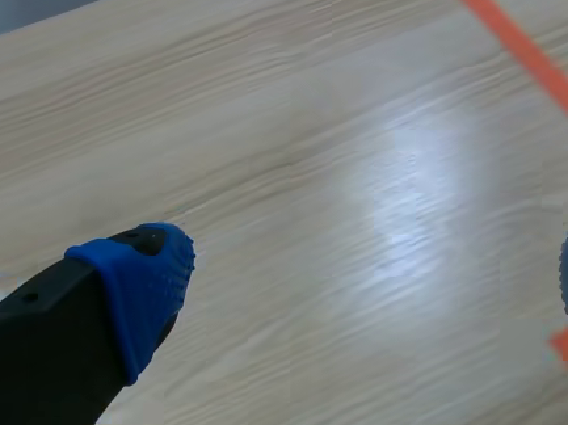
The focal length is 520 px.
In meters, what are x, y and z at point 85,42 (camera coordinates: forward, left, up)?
(0.410, 0.149, 0.129)

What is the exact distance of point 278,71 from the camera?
1.202ft

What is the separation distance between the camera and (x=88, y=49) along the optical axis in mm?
406

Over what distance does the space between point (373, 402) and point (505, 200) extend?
139mm

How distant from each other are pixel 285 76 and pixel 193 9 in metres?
0.107

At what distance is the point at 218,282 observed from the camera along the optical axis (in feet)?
0.956

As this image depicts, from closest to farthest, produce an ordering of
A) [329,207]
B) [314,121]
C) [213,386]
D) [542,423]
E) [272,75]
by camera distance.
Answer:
[542,423], [213,386], [329,207], [314,121], [272,75]

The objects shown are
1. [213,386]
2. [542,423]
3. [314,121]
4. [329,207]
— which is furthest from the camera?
[314,121]

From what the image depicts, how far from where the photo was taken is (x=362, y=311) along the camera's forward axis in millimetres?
270

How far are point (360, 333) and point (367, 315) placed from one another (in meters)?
0.011

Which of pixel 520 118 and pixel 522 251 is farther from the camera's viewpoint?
pixel 520 118

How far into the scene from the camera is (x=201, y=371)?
26.7 cm

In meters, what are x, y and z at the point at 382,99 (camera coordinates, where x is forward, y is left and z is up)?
(0.341, -0.066, 0.076)

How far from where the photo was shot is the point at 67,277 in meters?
0.087

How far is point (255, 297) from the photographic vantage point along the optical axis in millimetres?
283

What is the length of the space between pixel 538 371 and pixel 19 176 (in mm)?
332

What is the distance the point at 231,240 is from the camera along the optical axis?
11.95 inches

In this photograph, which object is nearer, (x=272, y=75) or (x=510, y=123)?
(x=510, y=123)

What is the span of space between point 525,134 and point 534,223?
6.4 centimetres

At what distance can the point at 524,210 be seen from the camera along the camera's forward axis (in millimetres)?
285

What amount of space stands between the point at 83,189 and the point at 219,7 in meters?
0.179

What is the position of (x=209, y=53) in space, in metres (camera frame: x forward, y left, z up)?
(0.385, 0.054, 0.116)

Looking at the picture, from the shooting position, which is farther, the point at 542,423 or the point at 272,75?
the point at 272,75
